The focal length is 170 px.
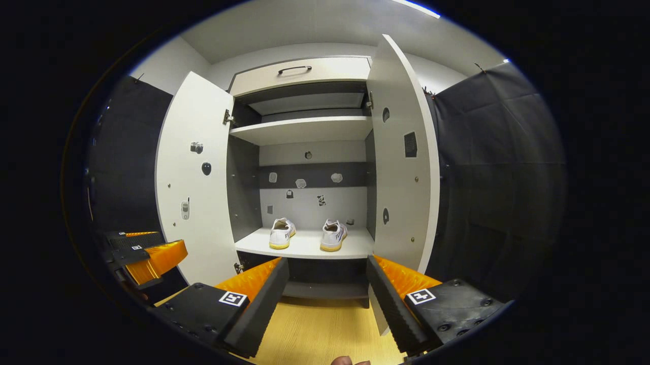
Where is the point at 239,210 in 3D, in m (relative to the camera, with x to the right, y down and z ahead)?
(-0.319, 0.101, 0.538)

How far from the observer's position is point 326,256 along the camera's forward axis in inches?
17.67

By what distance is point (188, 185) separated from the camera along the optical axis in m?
0.28

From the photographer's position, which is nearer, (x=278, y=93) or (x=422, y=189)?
(x=422, y=189)

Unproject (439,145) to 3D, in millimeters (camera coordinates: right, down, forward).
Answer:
(863, -360, 989)

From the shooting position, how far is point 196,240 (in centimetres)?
28.7

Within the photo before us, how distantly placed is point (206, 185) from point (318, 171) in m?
0.48

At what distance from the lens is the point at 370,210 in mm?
610

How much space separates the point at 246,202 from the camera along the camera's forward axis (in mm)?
593

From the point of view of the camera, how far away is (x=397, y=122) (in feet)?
0.80

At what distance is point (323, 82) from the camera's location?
1.395ft

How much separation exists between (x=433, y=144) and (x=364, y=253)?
40.5 cm

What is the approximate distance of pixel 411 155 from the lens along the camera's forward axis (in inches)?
8.33

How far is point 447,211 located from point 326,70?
1175mm

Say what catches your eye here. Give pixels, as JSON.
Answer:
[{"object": "wooden floor", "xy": [315, 329]}]

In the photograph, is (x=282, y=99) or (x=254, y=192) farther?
(x=254, y=192)

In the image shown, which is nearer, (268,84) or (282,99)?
(268,84)

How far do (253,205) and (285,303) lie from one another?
1.688 ft
